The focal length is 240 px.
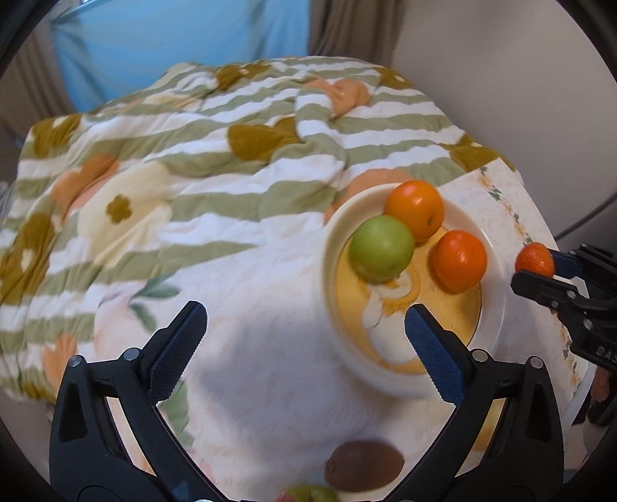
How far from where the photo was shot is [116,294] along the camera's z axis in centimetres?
19.7

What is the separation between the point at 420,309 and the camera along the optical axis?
10.0cm

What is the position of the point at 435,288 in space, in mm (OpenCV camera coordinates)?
(124, 51, 204)

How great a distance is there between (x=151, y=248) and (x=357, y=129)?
610mm

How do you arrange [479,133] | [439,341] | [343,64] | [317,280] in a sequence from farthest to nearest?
[343,64] → [479,133] → [317,280] → [439,341]

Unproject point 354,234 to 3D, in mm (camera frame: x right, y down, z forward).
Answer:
(38, -1, 189)

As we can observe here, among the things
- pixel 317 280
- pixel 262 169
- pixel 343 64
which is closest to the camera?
pixel 317 280

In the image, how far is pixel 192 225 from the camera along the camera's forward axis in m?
0.428

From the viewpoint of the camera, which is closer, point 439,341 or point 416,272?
point 439,341

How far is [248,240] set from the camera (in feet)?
1.327

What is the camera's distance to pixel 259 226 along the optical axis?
42.5 centimetres

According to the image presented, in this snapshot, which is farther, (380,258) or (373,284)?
(373,284)

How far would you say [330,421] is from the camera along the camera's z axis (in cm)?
14.9

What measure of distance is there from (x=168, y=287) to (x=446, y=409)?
0.294 meters

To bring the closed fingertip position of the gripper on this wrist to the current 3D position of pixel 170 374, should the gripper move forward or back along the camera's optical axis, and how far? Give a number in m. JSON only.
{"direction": "back", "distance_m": 0.064}

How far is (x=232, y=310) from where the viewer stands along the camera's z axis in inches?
7.52

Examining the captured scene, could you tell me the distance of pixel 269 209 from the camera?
1.391 feet

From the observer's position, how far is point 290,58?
33.26 inches

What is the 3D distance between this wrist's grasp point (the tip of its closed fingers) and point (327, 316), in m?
0.040

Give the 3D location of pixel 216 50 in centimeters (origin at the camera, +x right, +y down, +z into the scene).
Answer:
(-46.4, -94.2, 86.8)

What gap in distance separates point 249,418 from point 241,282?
0.121 meters

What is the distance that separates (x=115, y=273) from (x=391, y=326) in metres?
0.515

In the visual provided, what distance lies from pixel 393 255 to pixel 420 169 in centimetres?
40.4

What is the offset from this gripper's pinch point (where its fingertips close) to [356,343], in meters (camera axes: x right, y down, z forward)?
(0.040, 0.052, 0.047)

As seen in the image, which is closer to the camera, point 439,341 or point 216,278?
point 439,341

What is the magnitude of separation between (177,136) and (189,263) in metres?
0.373

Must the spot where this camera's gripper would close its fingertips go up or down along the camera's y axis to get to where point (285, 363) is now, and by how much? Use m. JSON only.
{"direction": "down", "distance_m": 0.068}
